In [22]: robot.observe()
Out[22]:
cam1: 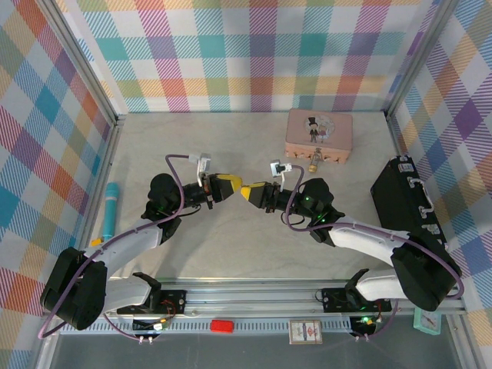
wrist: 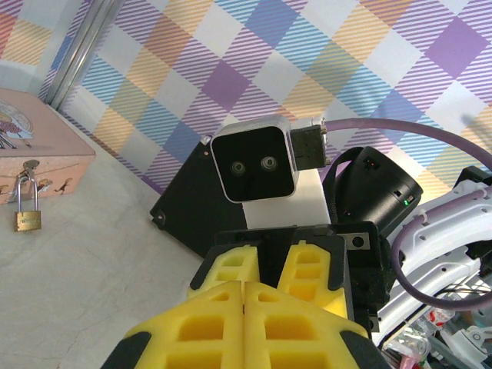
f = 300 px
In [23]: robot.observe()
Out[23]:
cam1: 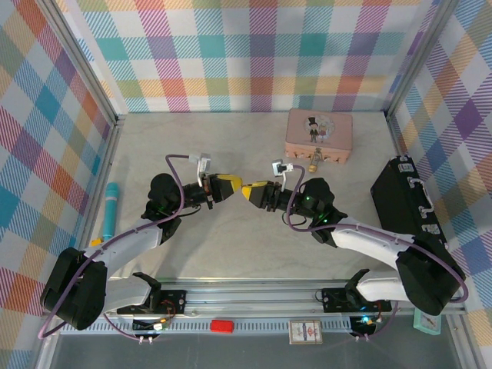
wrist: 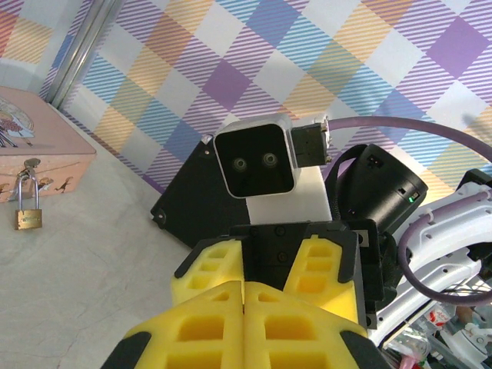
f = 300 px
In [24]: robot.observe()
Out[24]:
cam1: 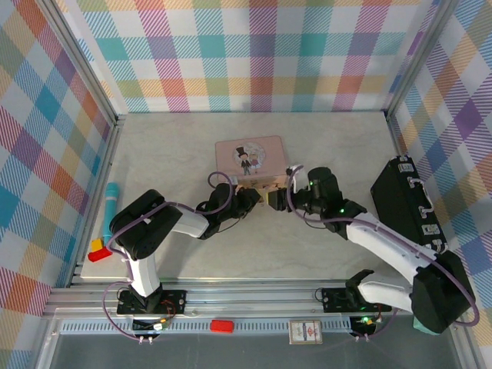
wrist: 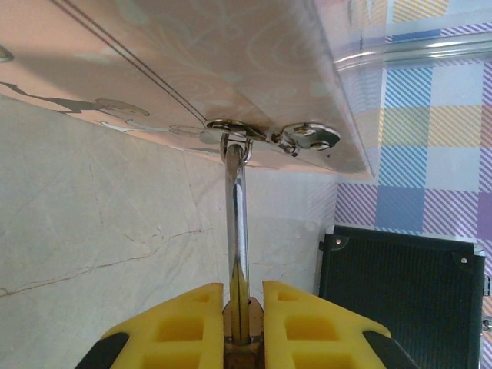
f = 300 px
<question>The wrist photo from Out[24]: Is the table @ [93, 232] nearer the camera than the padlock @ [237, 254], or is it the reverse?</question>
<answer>padlock</answer>
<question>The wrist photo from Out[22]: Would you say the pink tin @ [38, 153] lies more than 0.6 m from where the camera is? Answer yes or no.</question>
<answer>No.</answer>
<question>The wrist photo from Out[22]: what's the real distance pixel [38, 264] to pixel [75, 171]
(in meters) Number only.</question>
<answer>0.169</answer>
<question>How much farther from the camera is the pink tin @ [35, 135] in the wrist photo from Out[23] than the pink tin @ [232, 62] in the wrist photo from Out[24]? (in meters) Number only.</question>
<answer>0.392</answer>
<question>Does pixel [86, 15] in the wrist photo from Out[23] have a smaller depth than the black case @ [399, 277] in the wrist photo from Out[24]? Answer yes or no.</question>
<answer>No.</answer>
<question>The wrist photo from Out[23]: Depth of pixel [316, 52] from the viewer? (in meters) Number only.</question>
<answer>0.672</answer>
